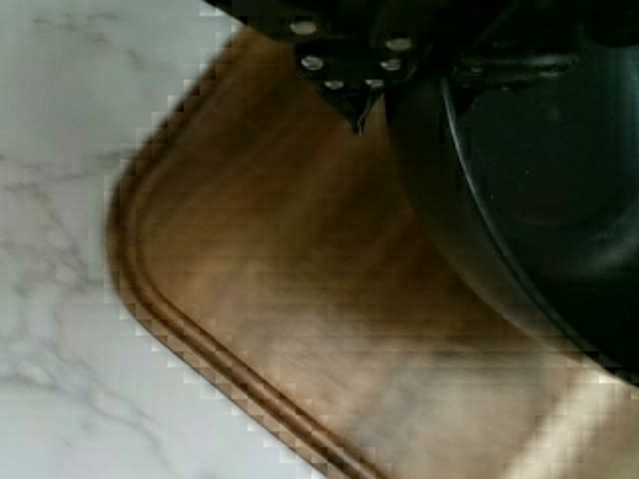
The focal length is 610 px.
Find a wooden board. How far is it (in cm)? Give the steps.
Position in the image: (282, 276)
Endpoints: (159, 132), (533, 437)
Apparent span = sqrt((533 - 159)^2 + (437 - 132)^2) = 483 px
True span ≈ 21.8 cm
Distance = focal length * true span / apparent span = 610 * 21.8 / 483 = 27.5 cm
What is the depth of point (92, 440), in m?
0.281
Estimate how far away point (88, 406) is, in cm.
28.2
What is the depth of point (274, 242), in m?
0.278
